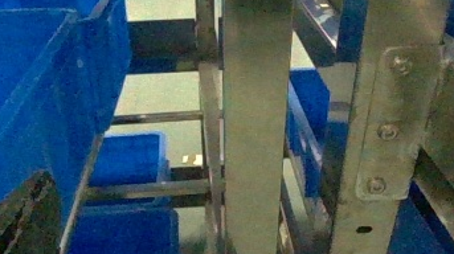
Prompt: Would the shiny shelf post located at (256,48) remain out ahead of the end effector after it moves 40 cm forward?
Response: No.

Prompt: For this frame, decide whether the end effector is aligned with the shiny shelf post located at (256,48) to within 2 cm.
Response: No.

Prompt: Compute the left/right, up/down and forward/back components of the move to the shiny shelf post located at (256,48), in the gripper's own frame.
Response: Right: 1.1 cm, down: 4.1 cm and forward: 18.3 cm.

